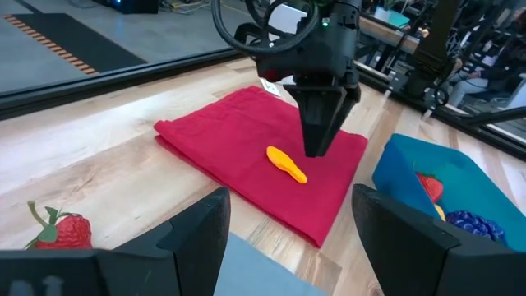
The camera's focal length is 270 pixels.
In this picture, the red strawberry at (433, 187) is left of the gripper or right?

Right.

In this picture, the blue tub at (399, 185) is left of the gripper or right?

Right.

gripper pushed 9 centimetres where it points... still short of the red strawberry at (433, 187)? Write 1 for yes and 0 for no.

1

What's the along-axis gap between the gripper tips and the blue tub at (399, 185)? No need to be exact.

Approximately 7 inches.

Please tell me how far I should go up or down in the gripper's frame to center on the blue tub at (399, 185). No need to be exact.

Down by 4 inches.

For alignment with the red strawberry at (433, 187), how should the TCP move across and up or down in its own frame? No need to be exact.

Right by 8 inches, then down by 4 inches.

